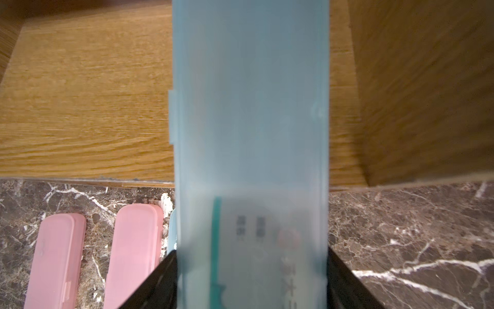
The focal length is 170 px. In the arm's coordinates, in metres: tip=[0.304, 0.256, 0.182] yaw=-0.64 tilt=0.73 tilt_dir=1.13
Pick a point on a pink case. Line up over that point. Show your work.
Pink case: at (55, 267)
Spot straight below the gripper: (246, 252)
Gap right in the picture ≈ -0.333 m
Gap up in the picture ≈ -0.072 m
Picture right, in the arm's axes = (cos(yaw), sin(yaw)) = (cos(-0.64), sin(-0.64)) = (0.802, -0.597)
Picture up, in the arm's axes = (-sin(yaw), cos(yaw)) = (0.597, 0.802)
Move = gap right · picture right + gap up · picture up = -0.333 · (0.802, -0.597) + (-0.072) · (0.597, 0.802) = (-0.310, 0.141) m
Goal = tip + move = (0.304, 0.256) + (-0.310, 0.141) = (-0.006, 0.397) m
Distance to move = √((-0.310)² + 0.141²) = 0.341 m
Already lined up (within 0.02 m)? 0.341 ≥ 0.02, so no
